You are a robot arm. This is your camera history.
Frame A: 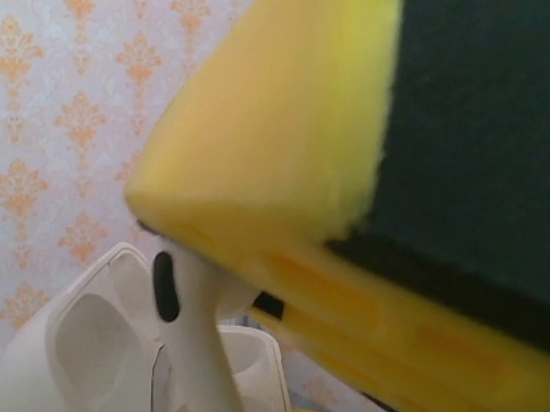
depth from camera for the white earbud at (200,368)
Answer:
Roughly 5.8 cm.
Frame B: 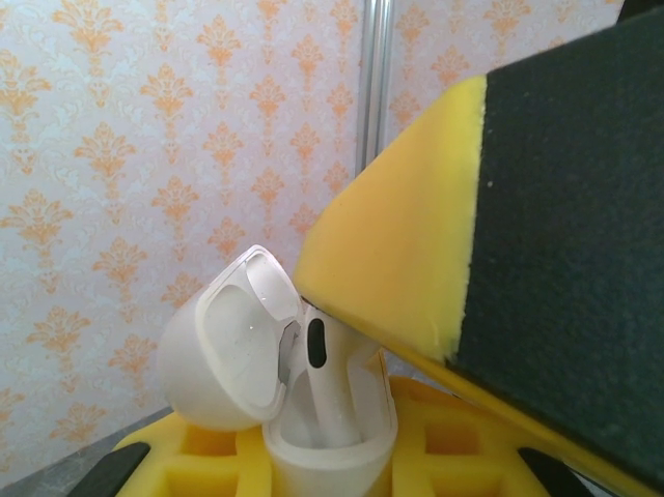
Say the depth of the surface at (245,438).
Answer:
Roughly 6.5 cm.
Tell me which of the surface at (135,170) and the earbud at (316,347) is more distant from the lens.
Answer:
The surface at (135,170).
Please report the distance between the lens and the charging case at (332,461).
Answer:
Roughly 5.8 cm.
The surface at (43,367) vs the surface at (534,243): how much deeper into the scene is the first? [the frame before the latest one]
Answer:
Roughly 2.8 cm.
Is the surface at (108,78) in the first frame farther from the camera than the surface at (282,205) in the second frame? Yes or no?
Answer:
No.
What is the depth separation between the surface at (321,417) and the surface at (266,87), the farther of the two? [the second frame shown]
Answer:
Roughly 48.0 cm.
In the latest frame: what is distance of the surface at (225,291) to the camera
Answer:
Roughly 7.3 cm.
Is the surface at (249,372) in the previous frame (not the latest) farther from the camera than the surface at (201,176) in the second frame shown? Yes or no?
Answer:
No.
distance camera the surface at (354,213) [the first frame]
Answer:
Roughly 2.9 cm.
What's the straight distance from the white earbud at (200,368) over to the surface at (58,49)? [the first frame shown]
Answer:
Roughly 49.1 cm.
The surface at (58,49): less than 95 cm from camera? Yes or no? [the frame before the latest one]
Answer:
Yes.
